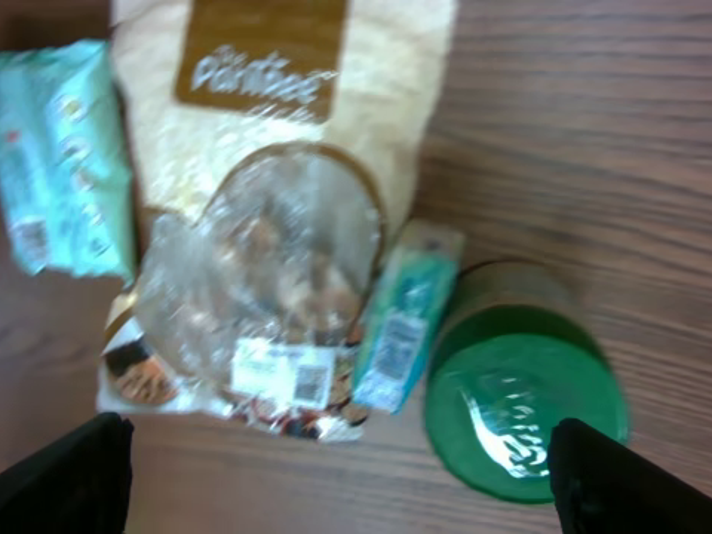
**How far from the camera would you say the tan pouch at <284, 74> is?**
Depth: 20.2 centimetres.

**What is the distance between the camera and the snack bag at <269, 303>?**
The camera is 23.3 centimetres from the snack bag at <269, 303>.

**The spot at pixel <689, 134> is how far from the camera?**
The spot at pixel <689, 134> sits about 19.8 centimetres away.

**farther from camera: the spot at pixel <37, 383> or the spot at pixel <209, 42>?**
That would be the spot at pixel <37, 383>.

**Is the distance from the camera to the spot at pixel <226, 390> greater than the distance to the spot at pixel <448, 57>? Yes or no?**
Yes.

**The spot at pixel <588, 27>: less than 30 centimetres from camera? Yes or no?**
Yes.

**How far away does the spot at pixel <438, 261> sit from the point where this was shot?**
It's 18.7 centimetres away.

